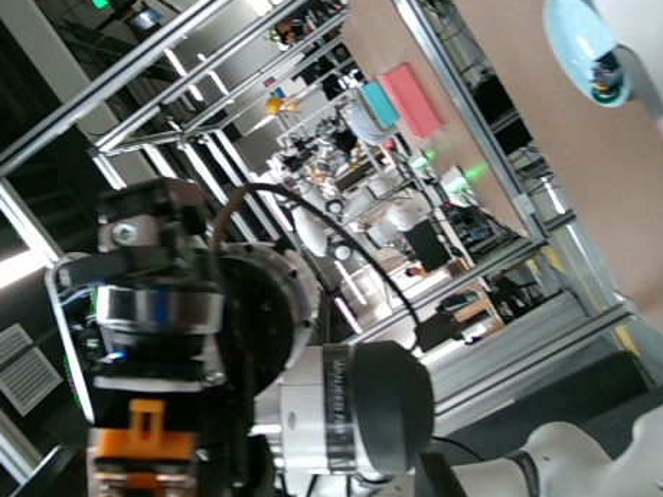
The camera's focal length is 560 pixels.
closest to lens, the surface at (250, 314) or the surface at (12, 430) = The surface at (250, 314).
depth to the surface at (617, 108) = 87.5 centimetres.
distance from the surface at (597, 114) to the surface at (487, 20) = 34.8 centimetres.
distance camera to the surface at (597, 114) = 95.8 centimetres.
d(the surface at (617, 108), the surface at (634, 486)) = 53.6 centimetres.
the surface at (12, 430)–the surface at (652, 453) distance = 98.6 centimetres.
